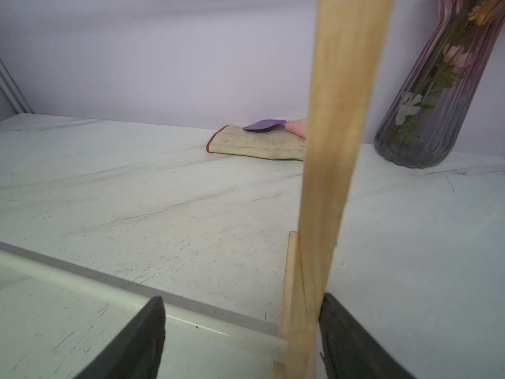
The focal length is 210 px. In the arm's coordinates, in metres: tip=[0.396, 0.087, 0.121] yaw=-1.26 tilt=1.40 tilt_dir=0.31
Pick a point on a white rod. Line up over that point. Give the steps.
White rod: at (37, 272)
Going straight down, the gripper lands: below the image
Gap right in the image ≈ -0.225 m
Gap up in the image ≈ 0.086 m
Image right, in the arm's axes = (cos(yaw), sin(yaw)) = (cos(-1.26), sin(-1.26)) = (0.306, -0.952)
Image up, in the arm's axes = (-sin(yaw), cos(yaw)) = (0.952, 0.306)
Move = gap right × image right + gap up × image up = -0.225 × (0.306, -0.952) + 0.086 × (0.952, 0.306) = (0.013, 0.241) m
Target = tip + move = (0.396, 0.087) + (0.013, 0.241) = (0.409, 0.328) m
Distance to move = √(0.013² + 0.241²) = 0.241 m
Lined up to begin with (within 0.02 m)? 0.241 ≥ 0.02, so no
